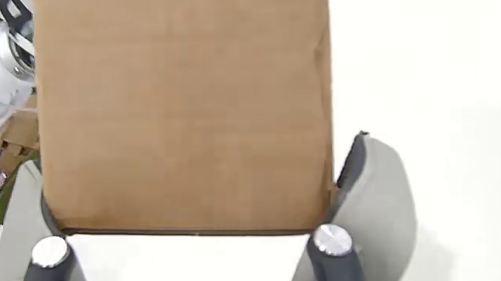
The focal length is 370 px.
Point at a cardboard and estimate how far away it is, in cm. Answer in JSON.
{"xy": [184, 49], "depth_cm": 9.0}
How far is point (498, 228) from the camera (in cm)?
27.6
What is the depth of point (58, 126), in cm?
9.6
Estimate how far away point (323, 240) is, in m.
0.079
